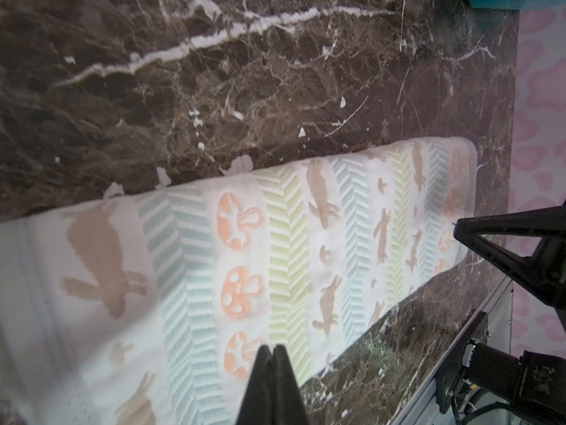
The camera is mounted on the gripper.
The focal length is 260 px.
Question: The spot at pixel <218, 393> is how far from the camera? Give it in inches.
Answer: 5.8

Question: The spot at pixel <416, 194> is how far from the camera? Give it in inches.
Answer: 9.7

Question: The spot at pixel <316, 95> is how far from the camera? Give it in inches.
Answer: 7.9

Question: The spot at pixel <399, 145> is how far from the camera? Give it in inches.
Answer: 9.4

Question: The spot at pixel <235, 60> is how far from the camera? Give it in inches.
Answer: 6.1

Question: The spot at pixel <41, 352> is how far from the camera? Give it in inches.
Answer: 3.4

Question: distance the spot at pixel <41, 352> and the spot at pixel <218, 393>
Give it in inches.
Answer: 3.6

